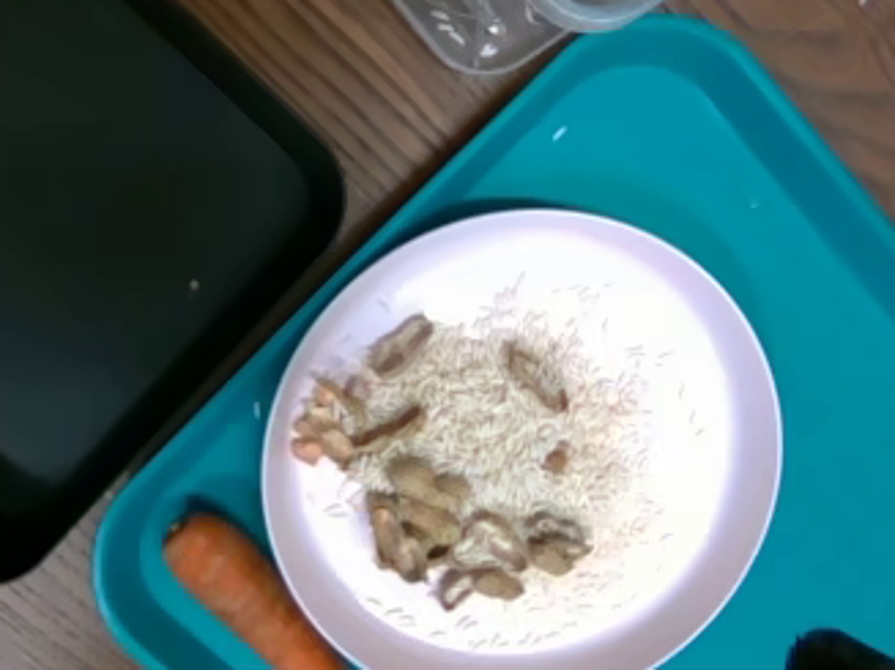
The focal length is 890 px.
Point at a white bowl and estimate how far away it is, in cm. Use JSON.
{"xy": [660, 307], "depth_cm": 31.9}
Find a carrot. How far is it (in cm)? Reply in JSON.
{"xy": [214, 561], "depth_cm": 30.2}
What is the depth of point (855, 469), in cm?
34.6
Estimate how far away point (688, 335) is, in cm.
32.1
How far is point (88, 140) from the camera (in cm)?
29.7
